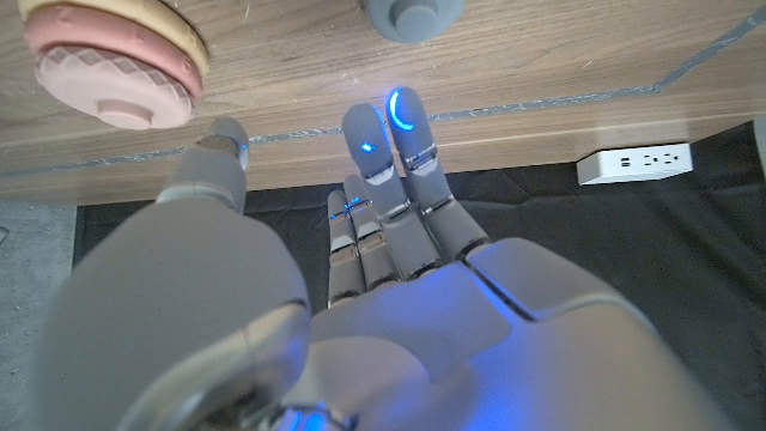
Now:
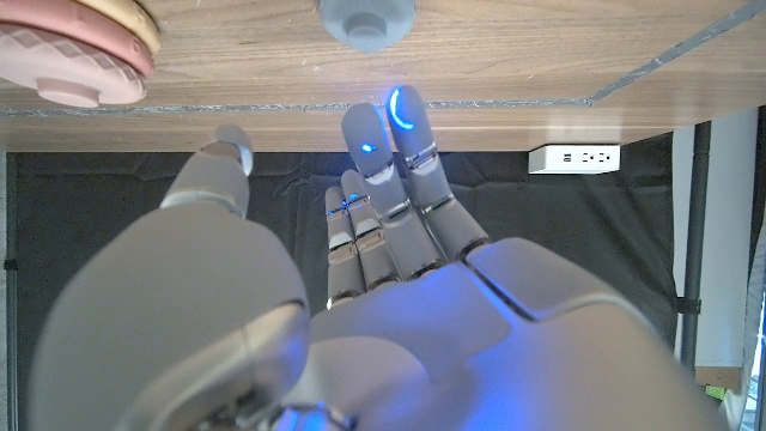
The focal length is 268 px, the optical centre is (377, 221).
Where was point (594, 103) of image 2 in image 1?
[662, 90]
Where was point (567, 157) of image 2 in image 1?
[626, 162]
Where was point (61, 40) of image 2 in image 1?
[120, 58]
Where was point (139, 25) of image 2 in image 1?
[190, 45]
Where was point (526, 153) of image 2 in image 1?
[573, 164]
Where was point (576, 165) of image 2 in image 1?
[638, 170]
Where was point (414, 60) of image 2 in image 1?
[458, 58]
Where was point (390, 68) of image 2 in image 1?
[432, 72]
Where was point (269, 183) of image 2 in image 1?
[305, 216]
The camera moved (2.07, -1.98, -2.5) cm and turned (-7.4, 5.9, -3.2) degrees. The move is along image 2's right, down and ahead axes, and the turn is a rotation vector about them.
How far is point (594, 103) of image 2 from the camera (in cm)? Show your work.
Same point in image 1: (662, 90)
Lens distortion: small, but non-square pixels can throw off triangulation
Estimated depth ≈ 32.7 cm
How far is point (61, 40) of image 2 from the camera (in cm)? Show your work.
Same point in image 1: (120, 58)
Lens distortion: small, but non-square pixels can throw off triangulation
Estimated depth ≈ 15.4 cm
